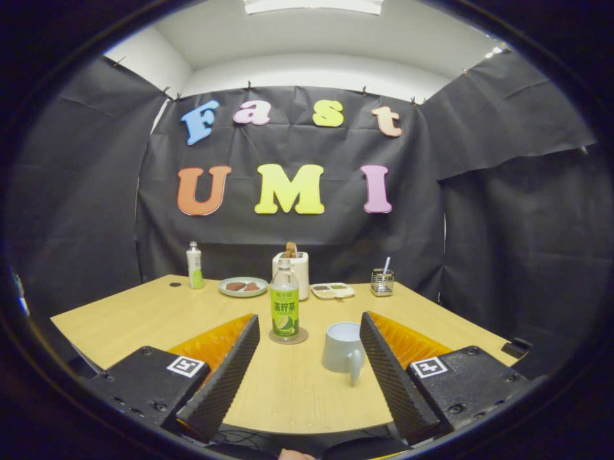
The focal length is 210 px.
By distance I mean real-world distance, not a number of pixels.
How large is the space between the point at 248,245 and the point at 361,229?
1.846 ft

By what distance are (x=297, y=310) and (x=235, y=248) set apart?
65.0cm

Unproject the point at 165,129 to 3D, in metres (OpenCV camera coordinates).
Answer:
(-0.937, -0.765, 0.943)

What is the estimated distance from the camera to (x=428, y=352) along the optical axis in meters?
0.074

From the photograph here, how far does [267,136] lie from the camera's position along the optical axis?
1.034 meters

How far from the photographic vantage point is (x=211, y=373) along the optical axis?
64 millimetres

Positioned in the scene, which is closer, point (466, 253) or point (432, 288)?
point (466, 253)

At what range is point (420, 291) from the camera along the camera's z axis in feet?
3.244

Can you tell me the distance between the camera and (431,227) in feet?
3.292

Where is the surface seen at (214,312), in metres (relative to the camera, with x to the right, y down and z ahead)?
(-0.275, 0.275, 0.517)

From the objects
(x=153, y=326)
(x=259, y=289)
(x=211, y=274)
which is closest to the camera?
(x=153, y=326)

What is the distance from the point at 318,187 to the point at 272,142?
15.78 inches

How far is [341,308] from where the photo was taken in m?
0.589

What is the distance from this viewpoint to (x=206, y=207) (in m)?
0.974

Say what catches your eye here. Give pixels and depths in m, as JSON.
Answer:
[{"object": "coaster", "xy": [302, 336], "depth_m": 0.406}]

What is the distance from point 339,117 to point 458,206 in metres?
0.912

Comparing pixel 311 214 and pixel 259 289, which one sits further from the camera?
pixel 311 214

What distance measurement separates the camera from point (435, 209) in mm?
1008
